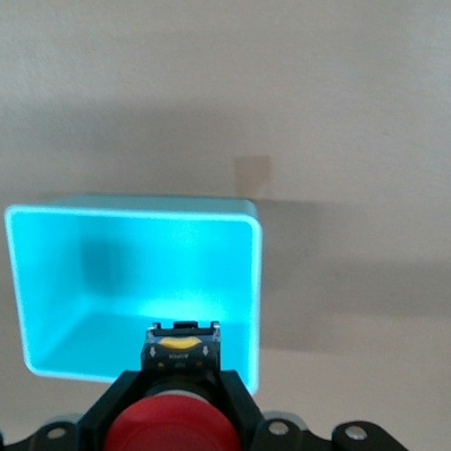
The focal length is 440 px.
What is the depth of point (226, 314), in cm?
32.0
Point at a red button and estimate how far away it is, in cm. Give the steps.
Position in the image: (173, 443)
Opposite edges: (105, 444), (240, 444)
Apparent span = 240 - 105 = 135 px
Physical span ≈ 3.7 cm
Depth = focal length · physical span / apparent span = 440 · 3.7 / 135 = 12.1 cm
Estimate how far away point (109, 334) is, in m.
0.31
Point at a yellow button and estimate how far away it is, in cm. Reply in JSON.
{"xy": [175, 343], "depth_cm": 15.2}
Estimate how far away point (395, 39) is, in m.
0.26
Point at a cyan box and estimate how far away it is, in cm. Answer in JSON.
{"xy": [107, 266], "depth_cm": 32.5}
